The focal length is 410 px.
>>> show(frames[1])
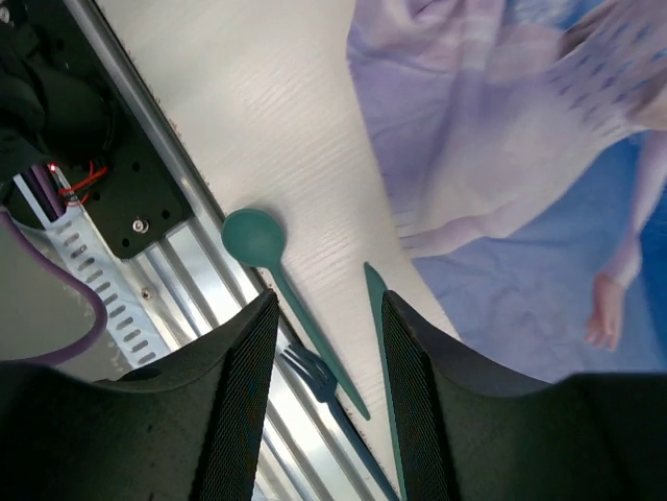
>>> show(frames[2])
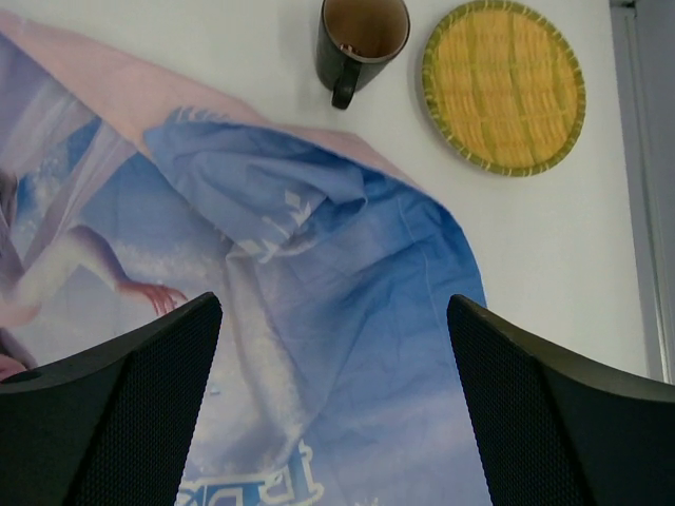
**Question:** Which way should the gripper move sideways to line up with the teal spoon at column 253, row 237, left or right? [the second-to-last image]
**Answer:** left

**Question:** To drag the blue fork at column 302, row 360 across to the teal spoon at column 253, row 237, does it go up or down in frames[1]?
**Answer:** up

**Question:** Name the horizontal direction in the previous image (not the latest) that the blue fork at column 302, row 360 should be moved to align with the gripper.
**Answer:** right

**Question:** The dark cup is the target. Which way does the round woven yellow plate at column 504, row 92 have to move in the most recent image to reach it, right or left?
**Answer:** left

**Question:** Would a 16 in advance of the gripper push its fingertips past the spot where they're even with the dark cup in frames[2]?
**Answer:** yes

